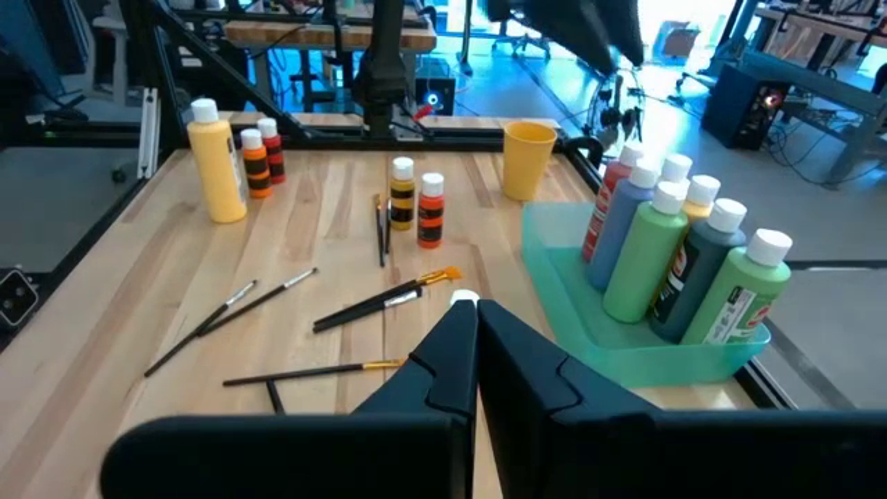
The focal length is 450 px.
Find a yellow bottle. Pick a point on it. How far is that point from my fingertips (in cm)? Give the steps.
Where the fingertips would meet: pixel (482, 322), depth ≈ 10.9 cm
Yellow bottle: pixel (211, 137), depth ≈ 54.9 cm
Ahead = object depth - fingertip depth = 54.9 - 10.9 = 44.0 cm
Right of the fingertips ≈ -29.1 cm
Down from the fingertips ≈ -15.1 cm
Total distance = sqrt(ahead^2 + right^2 + down^2) = sqrt(44.0^2 + (-29.1)^2 + (-15.1)^2) = 54.9 cm
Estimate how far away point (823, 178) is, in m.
2.752
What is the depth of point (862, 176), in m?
2.829
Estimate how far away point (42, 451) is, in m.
0.342
